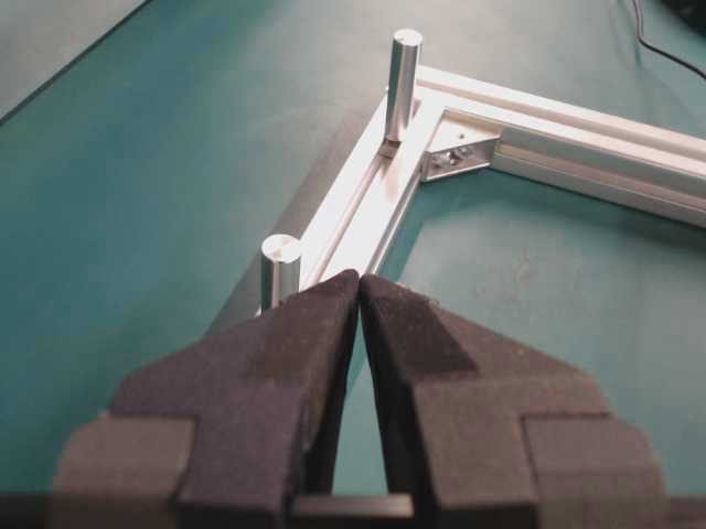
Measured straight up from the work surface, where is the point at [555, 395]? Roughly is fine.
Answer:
About 18cm
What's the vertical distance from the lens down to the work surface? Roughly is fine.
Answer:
About 23cm
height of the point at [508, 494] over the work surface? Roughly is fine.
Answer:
About 18cm
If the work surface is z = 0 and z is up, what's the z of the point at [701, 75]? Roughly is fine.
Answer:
About 0cm
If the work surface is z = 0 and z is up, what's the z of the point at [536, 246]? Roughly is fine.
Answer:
About 0cm
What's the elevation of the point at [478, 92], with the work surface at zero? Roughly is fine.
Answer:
About 3cm
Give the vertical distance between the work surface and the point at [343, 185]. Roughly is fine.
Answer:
About 3cm
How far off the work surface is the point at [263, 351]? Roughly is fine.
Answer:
About 17cm
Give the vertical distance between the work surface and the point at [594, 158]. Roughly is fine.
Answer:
About 2cm
